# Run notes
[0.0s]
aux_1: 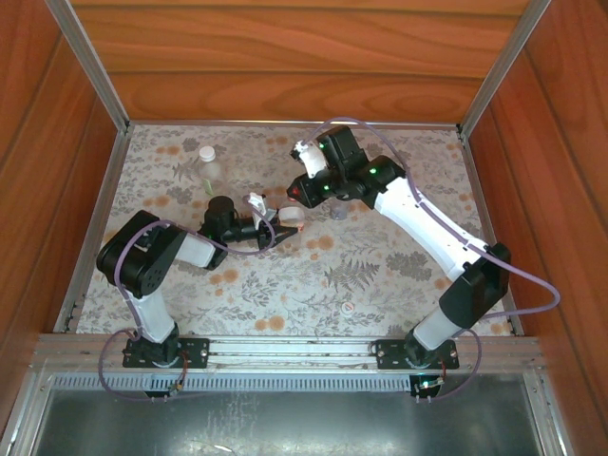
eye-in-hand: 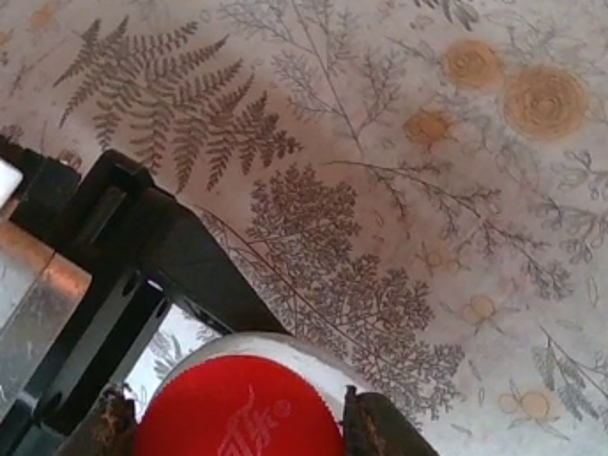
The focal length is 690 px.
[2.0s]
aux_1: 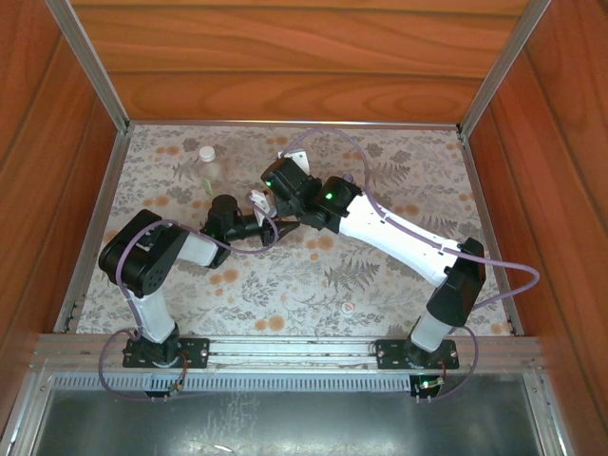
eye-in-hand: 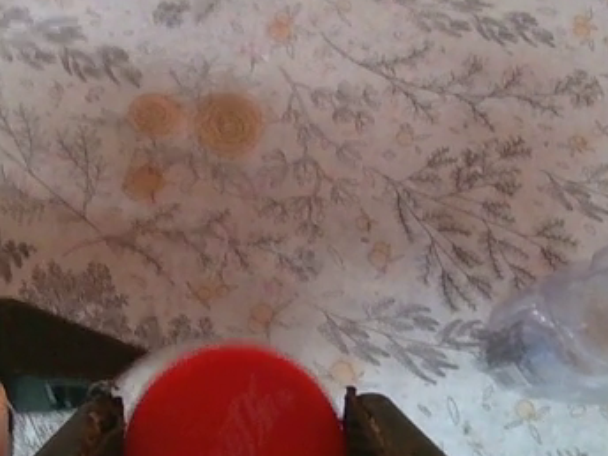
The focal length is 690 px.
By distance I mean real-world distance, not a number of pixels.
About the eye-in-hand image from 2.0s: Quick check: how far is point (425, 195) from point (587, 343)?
About 0.133 m.
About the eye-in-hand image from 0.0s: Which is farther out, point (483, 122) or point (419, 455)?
Point (483, 122).
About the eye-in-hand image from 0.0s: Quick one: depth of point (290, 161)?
About 0.363 m.
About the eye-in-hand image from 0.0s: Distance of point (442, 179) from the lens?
About 0.348 m.
